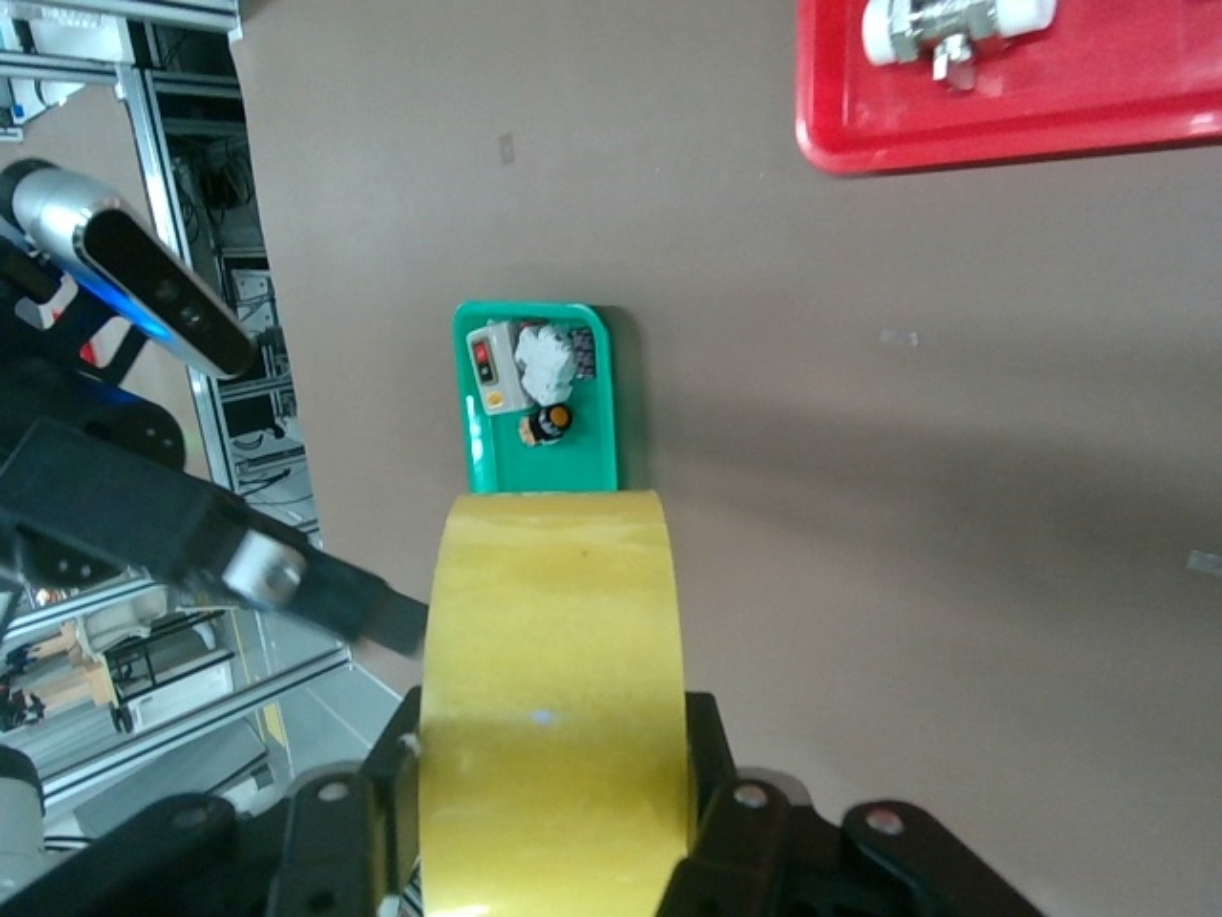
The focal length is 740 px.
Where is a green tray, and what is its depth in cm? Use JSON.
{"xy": [579, 463], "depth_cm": 82.5}
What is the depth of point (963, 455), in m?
0.540
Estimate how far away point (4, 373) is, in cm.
22.9
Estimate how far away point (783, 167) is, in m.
0.580
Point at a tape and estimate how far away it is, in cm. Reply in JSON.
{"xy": [554, 734], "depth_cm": 13.2}
